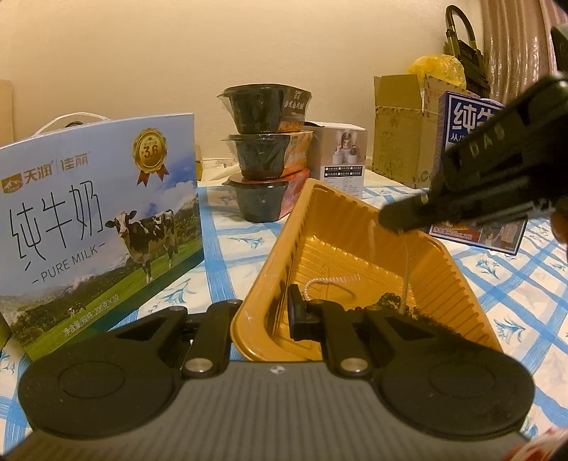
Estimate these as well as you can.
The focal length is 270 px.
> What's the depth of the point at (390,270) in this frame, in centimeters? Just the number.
32.2
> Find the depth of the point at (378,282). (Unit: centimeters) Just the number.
28.5
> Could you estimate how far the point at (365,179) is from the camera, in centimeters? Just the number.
85.6
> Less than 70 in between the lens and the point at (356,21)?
Yes.
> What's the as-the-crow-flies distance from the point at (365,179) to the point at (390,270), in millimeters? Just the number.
595
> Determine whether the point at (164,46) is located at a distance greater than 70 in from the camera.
No.
